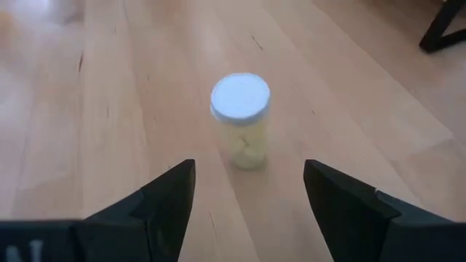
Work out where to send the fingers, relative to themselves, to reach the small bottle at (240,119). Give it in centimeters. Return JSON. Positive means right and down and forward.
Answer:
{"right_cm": -0.7, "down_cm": -2.3, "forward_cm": 0.3}
